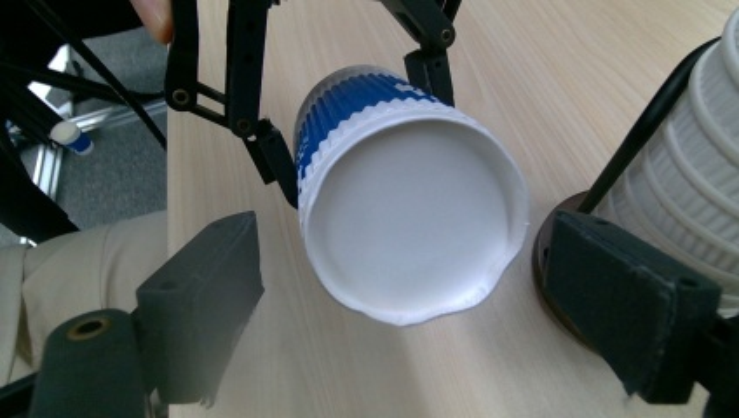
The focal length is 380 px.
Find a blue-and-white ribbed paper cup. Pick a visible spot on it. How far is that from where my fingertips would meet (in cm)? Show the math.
Where the fingertips would meet: at (398, 230), depth: about 11.2 cm
Blue-and-white ribbed paper cup: at (413, 195), depth: about 9.8 cm
Ahead = object depth - fingertip depth = 9.8 - 11.2 = -1.4 cm
Right of the fingertips: about 0.3 cm
Down from the fingertips: about -1.0 cm
Total distance = sqrt(ahead^2 + right^2 + down^2) = sqrt((-1.4)^2 + 0.3^2 + (-1.0)^2) = 1.7 cm
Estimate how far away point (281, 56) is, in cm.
35.4
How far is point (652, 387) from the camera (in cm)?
6.4
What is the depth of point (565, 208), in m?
0.236
